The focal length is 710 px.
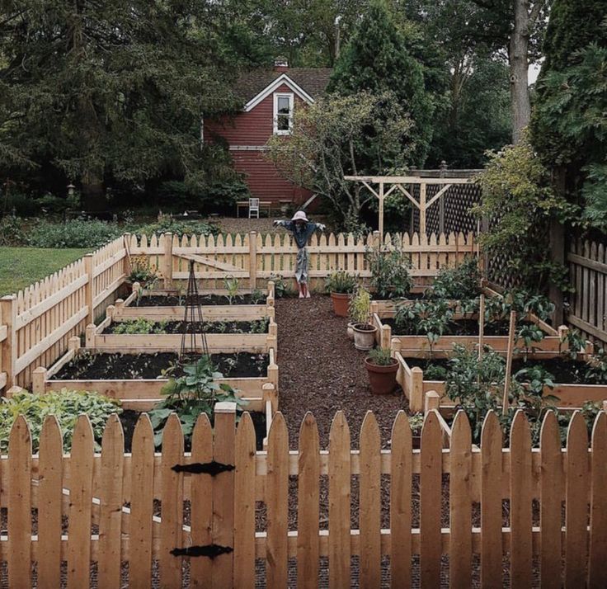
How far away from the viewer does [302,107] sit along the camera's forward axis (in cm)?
2327

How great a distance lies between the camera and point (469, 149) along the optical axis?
31.8 m

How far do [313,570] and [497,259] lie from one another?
9357mm

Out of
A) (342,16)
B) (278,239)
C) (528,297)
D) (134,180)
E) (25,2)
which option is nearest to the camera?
(528,297)

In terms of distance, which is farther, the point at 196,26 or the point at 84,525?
the point at 196,26

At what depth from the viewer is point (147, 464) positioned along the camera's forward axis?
3.23 m

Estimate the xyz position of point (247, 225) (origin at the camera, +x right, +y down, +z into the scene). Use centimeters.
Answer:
(-194, -236, 2417)

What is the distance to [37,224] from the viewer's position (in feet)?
75.1

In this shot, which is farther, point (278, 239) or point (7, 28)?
point (7, 28)

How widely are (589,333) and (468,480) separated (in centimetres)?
562

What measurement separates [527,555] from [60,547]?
7.11ft

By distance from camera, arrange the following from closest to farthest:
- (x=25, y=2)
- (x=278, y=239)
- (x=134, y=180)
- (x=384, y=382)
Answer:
(x=384, y=382), (x=278, y=239), (x=25, y=2), (x=134, y=180)

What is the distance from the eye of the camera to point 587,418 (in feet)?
17.4

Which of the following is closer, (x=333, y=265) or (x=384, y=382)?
(x=384, y=382)

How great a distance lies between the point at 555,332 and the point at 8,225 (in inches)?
705

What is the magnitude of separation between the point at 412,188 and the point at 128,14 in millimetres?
11661

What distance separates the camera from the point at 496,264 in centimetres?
1203

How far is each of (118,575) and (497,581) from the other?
1770 mm

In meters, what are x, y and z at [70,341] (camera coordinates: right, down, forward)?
(-2.55, 0.52, 7.71)

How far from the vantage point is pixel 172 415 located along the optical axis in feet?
10.3

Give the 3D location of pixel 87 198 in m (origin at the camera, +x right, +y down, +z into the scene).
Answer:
(-7.76, -3.44, 25.27)

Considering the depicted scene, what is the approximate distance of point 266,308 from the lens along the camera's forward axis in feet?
32.0

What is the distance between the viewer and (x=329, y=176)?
68.1ft
